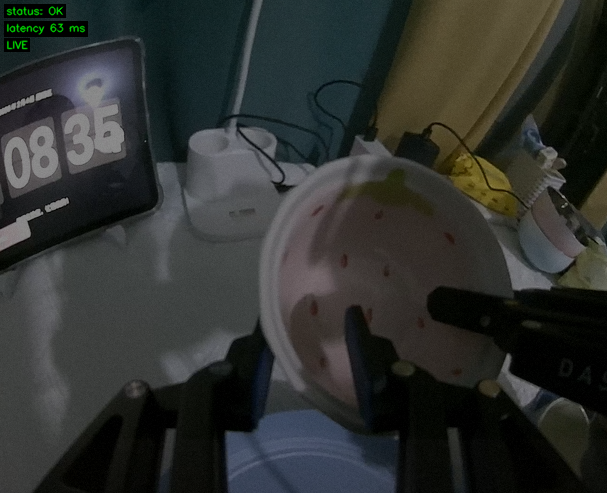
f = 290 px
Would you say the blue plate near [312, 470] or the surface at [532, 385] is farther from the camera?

The surface at [532, 385]

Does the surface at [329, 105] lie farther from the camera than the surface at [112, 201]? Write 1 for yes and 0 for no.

1

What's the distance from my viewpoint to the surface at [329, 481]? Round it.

15 cm

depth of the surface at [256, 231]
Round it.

28 cm

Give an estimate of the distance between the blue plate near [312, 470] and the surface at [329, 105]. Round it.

37 cm

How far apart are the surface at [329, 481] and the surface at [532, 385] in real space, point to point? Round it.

26 cm

